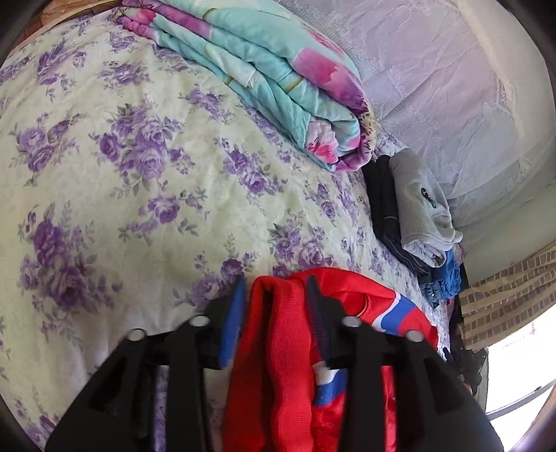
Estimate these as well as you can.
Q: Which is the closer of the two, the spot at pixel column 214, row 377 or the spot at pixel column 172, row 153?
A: spot at pixel column 214, row 377
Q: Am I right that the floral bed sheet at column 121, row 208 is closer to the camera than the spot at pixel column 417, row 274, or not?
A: Yes
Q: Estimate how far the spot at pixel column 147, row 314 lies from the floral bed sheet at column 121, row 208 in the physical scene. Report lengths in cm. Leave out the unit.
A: 5.7
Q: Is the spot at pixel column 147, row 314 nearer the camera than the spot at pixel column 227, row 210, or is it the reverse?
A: spot at pixel column 147, row 314
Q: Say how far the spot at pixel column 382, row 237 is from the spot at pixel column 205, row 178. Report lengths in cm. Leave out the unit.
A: 32.0
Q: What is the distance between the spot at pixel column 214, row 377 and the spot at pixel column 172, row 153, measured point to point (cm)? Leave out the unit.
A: 14.1
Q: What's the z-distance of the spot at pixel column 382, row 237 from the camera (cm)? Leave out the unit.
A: 34.8
